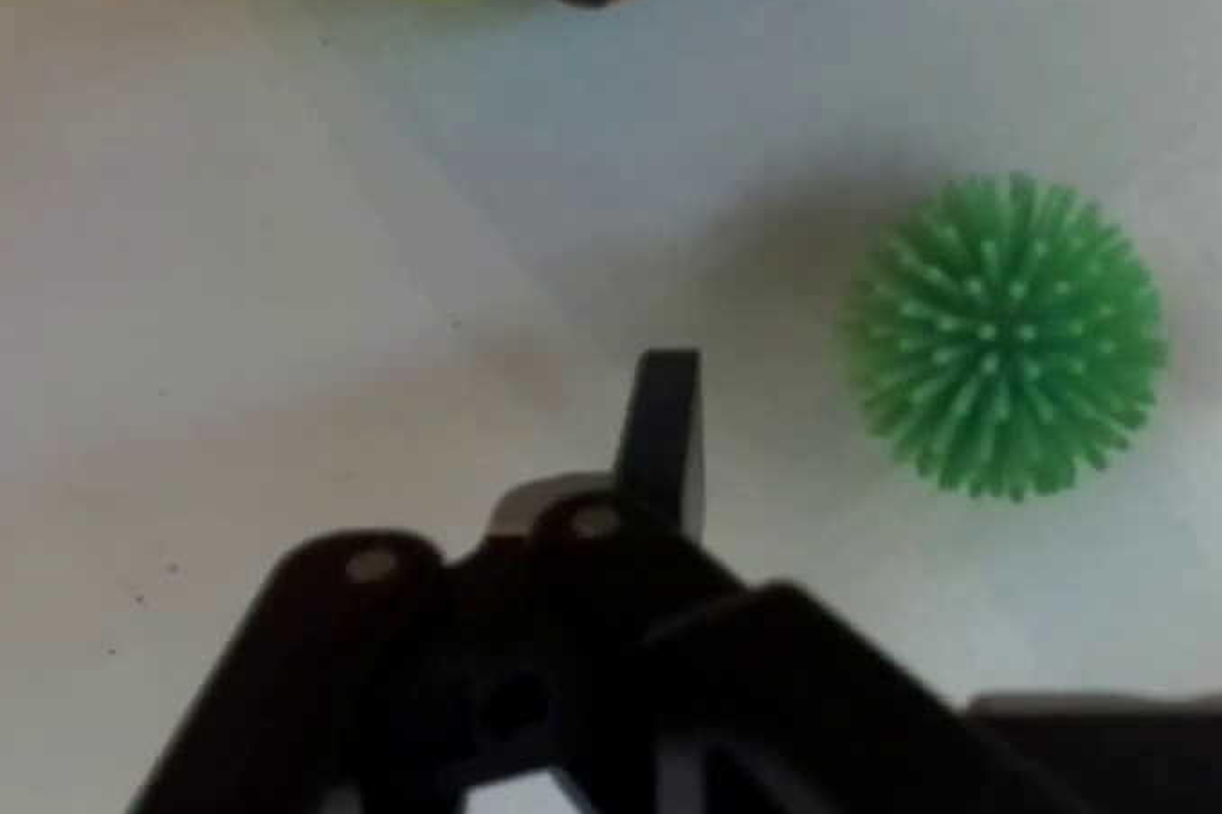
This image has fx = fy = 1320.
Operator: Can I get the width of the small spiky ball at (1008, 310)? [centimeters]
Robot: 3.8
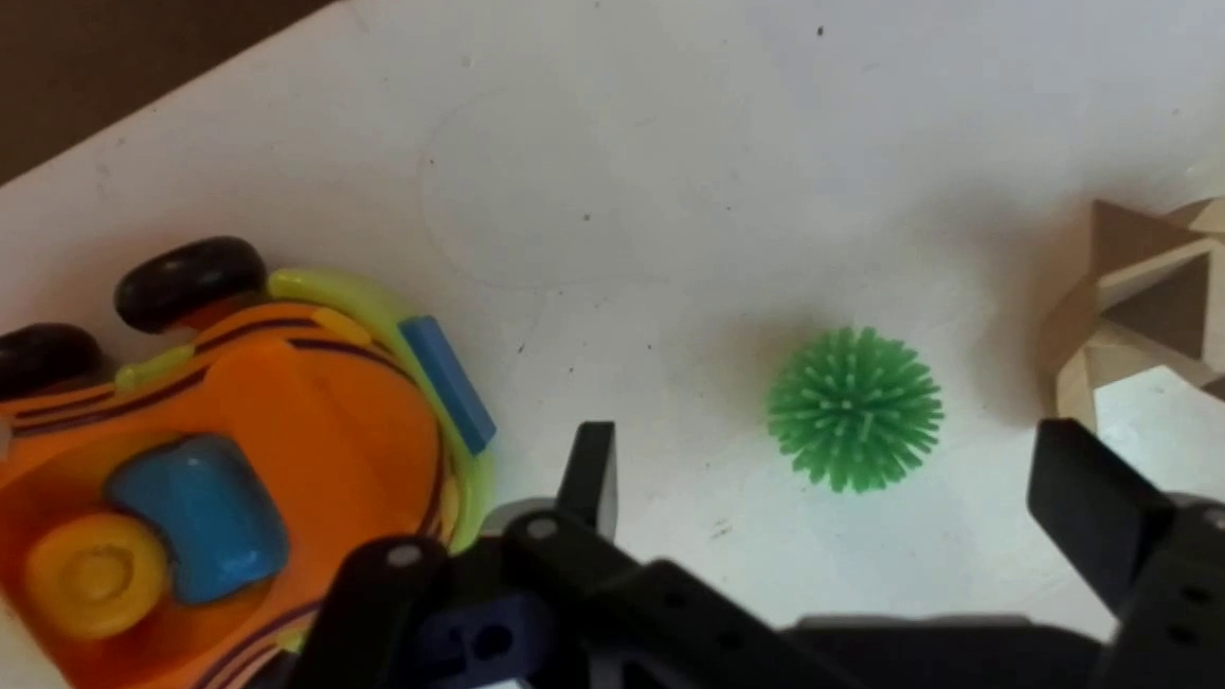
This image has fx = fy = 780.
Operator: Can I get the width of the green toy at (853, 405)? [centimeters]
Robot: 3.6
